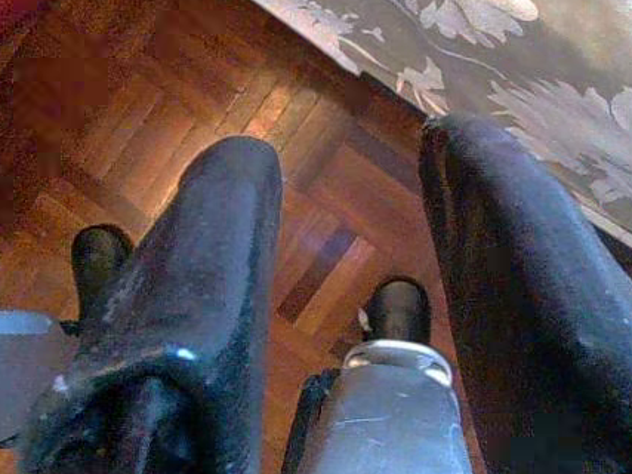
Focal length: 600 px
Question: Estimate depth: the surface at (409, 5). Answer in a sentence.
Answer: Measured from the camera, the surface at (409, 5) is 32.4 cm away.

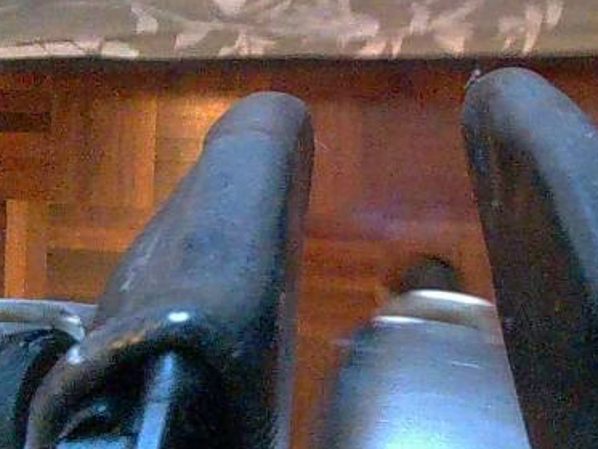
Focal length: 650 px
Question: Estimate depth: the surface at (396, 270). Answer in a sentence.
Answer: Measured from the camera, the surface at (396, 270) is 68.5 cm away.

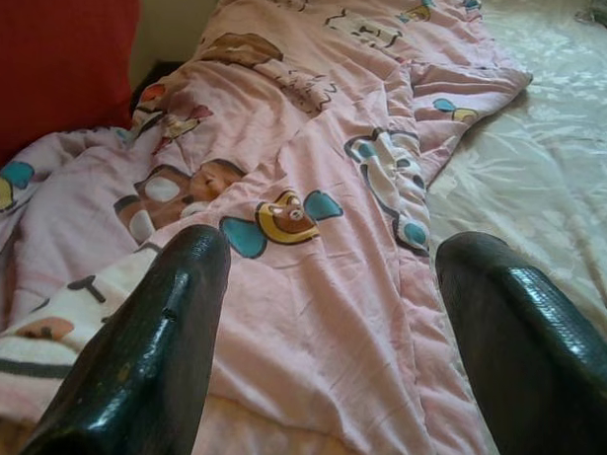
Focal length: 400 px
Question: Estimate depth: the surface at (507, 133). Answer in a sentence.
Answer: Measured from the camera, the surface at (507, 133) is 69.0 cm away.

